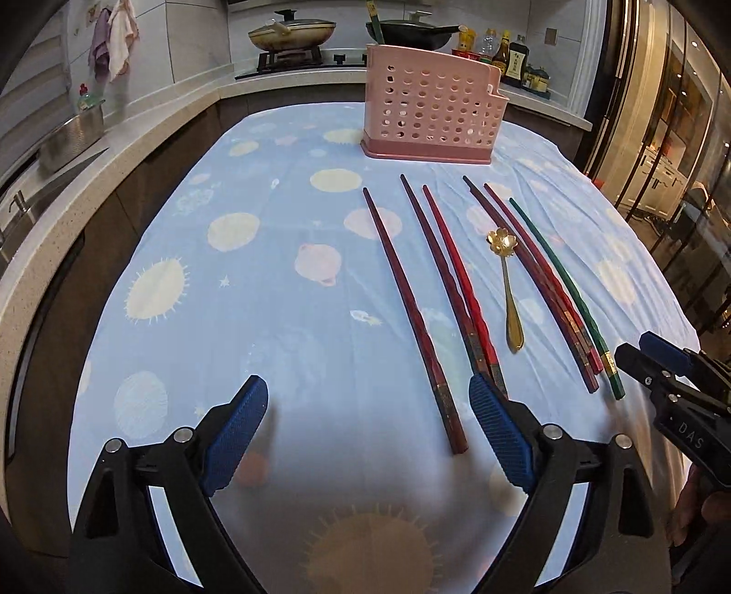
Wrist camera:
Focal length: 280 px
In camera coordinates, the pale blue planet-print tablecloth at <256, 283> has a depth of 0.19 m.
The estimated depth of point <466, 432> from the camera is 0.13 m.
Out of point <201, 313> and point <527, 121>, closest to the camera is point <201, 313>.
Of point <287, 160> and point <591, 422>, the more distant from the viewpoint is point <287, 160>.
